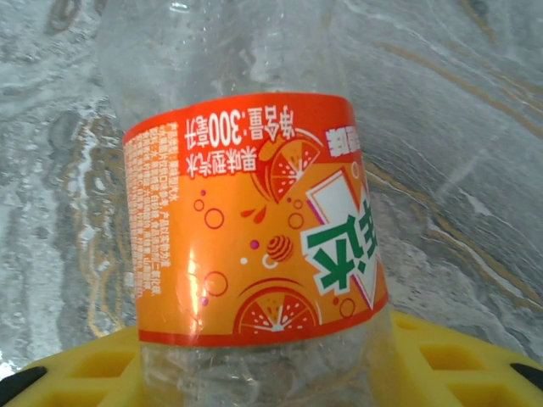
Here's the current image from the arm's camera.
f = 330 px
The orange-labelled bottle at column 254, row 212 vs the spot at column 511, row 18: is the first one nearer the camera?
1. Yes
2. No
1.
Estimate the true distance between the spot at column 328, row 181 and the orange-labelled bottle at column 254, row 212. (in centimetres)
1.5 cm
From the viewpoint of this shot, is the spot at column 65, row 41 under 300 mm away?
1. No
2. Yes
2.
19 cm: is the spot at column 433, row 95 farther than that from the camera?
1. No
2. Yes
1.
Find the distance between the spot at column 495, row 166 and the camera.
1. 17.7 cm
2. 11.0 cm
2.
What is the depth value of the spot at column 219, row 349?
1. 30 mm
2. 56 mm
2.
